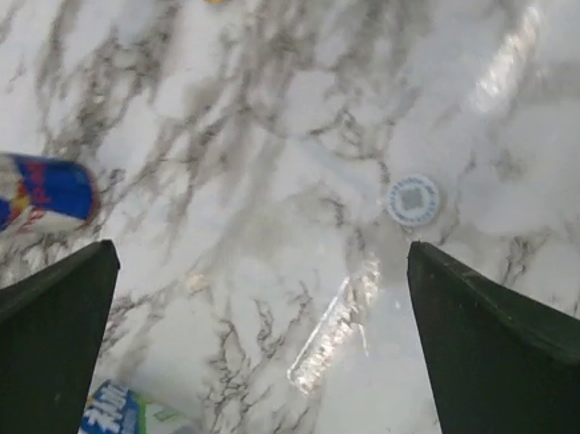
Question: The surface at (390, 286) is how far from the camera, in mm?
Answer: 300 mm.

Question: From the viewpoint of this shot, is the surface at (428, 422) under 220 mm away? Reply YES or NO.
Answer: NO.

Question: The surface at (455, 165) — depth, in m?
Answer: 0.287 m.

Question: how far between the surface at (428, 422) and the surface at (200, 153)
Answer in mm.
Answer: 213 mm.

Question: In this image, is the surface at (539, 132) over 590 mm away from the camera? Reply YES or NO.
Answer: NO.

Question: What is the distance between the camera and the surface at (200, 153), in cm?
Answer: 34.7 cm.

